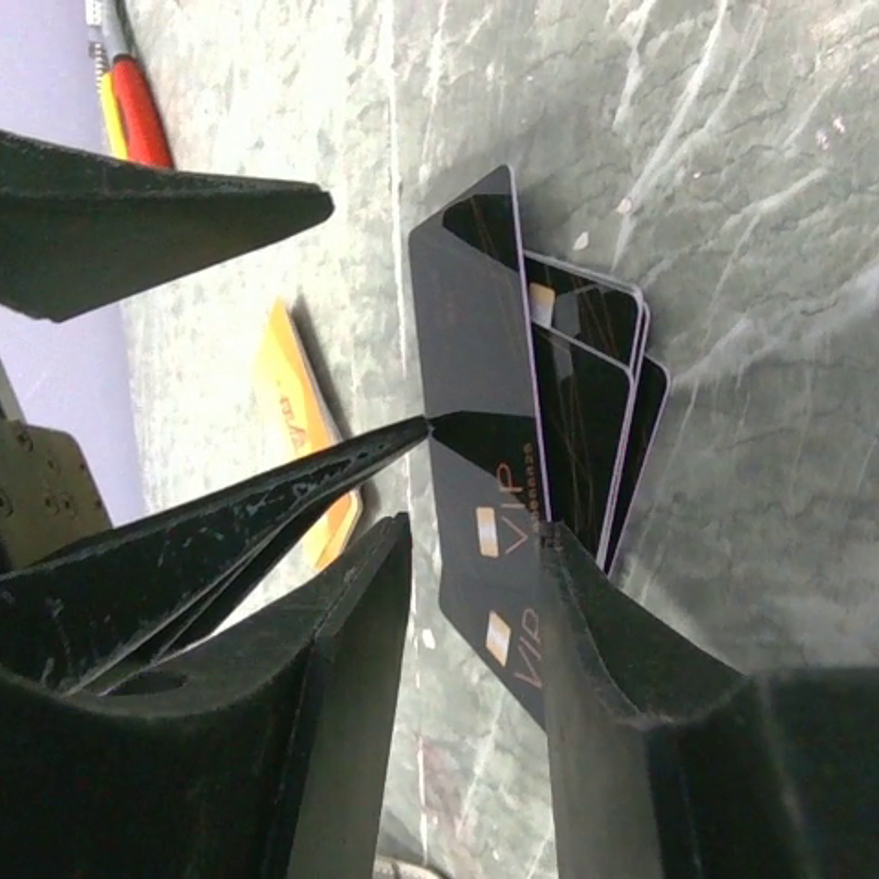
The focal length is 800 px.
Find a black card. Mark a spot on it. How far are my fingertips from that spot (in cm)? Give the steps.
Where the fingertips would meet: at (470, 536), depth ≈ 14.9 cm
Black card: at (467, 273), depth ≈ 17.8 cm
Ahead = object depth - fingertip depth = 17.8 - 14.9 = 2.9 cm
Right of the fingertips ≈ -0.2 cm
Down from the fingertips ≈ -5.5 cm
Distance = sqrt(ahead^2 + right^2 + down^2) = sqrt(2.9^2 + (-0.2)^2 + (-5.5)^2) = 6.2 cm
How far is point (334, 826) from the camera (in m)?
0.084
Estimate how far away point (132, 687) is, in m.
0.071
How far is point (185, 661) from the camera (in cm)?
8.1
